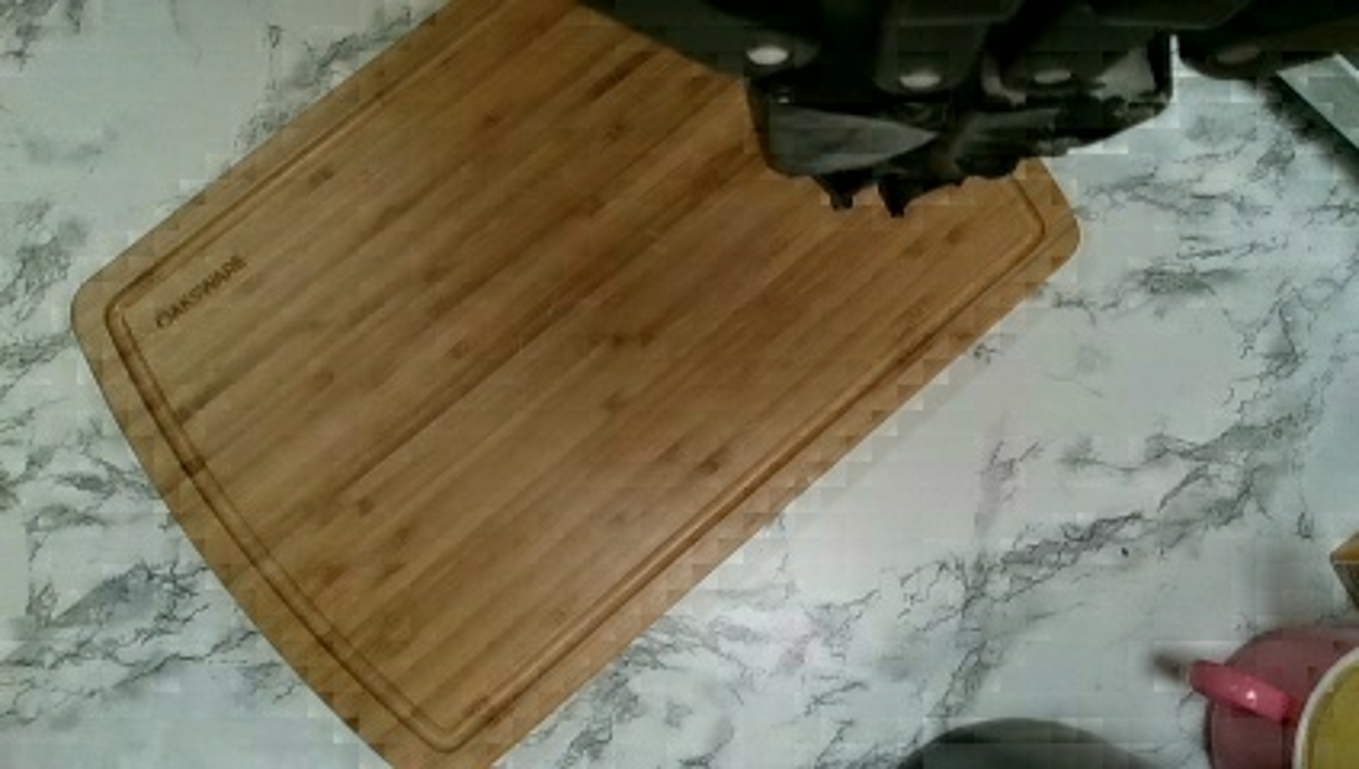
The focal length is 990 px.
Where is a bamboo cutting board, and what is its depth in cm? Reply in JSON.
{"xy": [546, 370], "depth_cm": 45.9}
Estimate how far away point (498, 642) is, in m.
0.441
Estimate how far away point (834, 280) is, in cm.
46.7
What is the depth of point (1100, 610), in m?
0.455
